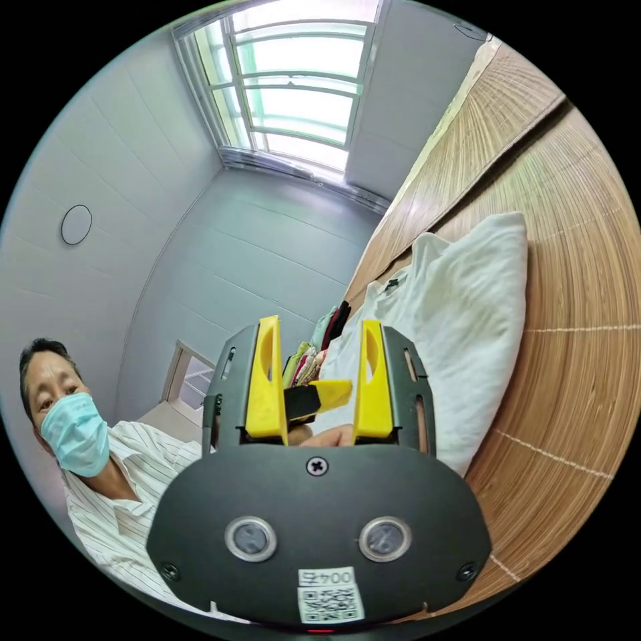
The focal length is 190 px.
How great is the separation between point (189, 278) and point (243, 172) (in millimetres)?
1751

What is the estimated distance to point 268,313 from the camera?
2021 millimetres

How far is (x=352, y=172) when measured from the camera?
1.72 m

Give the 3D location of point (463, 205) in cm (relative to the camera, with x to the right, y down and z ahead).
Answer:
(21.4, -18.5, 19.8)

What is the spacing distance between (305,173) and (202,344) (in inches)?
97.86

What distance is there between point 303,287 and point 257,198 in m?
1.43

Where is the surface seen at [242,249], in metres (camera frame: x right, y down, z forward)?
(-0.982, -0.957, 2.054)

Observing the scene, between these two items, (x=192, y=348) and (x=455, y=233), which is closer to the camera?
(x=455, y=233)

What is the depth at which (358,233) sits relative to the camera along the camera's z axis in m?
2.13

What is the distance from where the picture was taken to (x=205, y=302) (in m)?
2.02

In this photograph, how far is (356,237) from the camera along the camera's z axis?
2126mm

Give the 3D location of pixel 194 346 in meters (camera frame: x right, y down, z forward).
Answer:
(-1.601, 0.234, 2.005)

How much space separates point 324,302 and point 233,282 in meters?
1.11

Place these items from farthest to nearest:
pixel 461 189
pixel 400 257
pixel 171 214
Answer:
pixel 171 214 → pixel 400 257 → pixel 461 189

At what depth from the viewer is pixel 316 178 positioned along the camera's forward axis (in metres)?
1.90

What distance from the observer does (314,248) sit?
6.876 ft

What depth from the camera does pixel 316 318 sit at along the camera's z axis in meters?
2.07

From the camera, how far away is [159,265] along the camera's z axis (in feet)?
6.50

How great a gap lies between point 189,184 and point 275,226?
149.3cm

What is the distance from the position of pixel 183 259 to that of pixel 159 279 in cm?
49.6

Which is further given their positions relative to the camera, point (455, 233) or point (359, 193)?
point (359, 193)

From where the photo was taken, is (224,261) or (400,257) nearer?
(400,257)

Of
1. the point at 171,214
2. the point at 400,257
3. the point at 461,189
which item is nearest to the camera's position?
the point at 461,189
